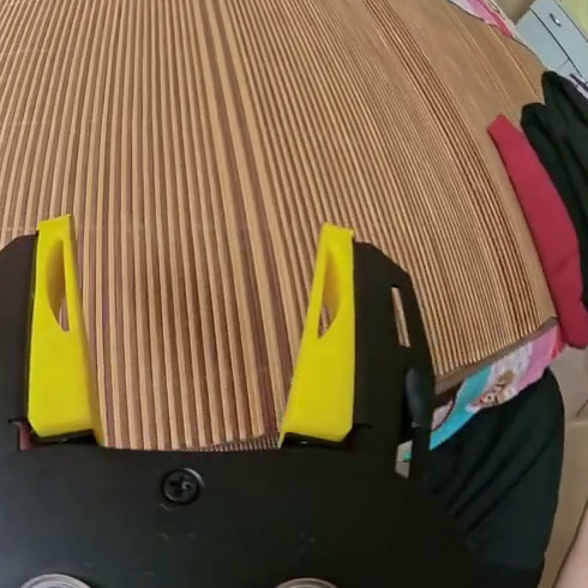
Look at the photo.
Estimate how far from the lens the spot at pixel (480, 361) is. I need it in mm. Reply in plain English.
The camera's distance to the spot at pixel (480, 361) comes out to 346 millimeters.
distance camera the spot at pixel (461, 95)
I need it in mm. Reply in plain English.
The camera's distance to the spot at pixel (461, 95) comes out to 505 millimeters.
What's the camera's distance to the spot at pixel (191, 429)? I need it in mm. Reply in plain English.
Seen from the camera, the spot at pixel (191, 429) lies at a depth of 203 millimeters.
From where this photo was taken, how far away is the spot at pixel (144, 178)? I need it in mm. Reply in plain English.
By my estimate, the spot at pixel (144, 178) is 221 millimeters from the camera.
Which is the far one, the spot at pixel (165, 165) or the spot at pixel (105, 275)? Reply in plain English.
Of the spot at pixel (165, 165) and the spot at pixel (105, 275), the more distant from the viewpoint is the spot at pixel (165, 165).
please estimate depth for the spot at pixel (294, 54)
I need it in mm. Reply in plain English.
The z-distance from the camera to the spot at pixel (294, 54) is 334 millimeters.
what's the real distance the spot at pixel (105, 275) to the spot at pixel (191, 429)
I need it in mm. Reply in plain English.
Measured in 3D, the distance from the spot at pixel (105, 275) to the spot at pixel (191, 429) is 115 millimeters.
